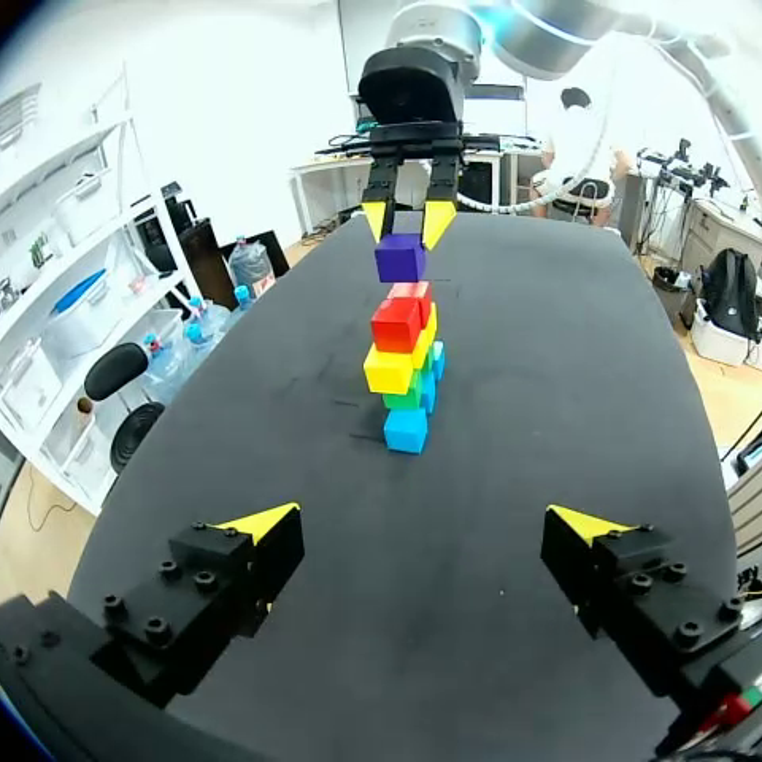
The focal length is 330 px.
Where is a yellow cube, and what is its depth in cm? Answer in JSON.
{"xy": [386, 369], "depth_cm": 25.2}
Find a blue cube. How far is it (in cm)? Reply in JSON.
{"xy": [404, 424], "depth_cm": 28.4}
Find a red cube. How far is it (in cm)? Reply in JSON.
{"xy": [397, 326], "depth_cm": 24.1}
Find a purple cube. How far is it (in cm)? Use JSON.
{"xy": [400, 257], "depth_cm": 22.8}
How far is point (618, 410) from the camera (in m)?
0.31
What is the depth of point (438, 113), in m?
0.20
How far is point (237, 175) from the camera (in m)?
1.88
